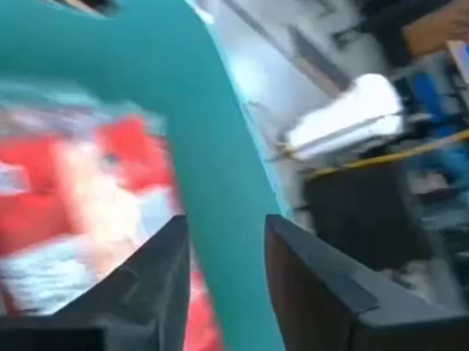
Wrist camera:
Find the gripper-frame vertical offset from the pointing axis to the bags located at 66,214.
down by 1.6 in
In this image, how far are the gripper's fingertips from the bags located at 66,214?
4.7 in
